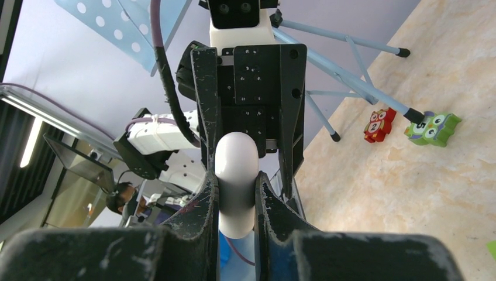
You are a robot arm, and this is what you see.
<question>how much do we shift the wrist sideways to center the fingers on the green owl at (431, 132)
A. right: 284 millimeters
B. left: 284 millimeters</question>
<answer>A</answer>
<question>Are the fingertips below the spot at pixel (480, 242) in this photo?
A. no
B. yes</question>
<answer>A</answer>
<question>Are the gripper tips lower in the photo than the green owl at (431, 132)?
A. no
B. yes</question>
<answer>B</answer>
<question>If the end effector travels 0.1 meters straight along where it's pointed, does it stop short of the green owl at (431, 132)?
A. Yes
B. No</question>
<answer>A</answer>
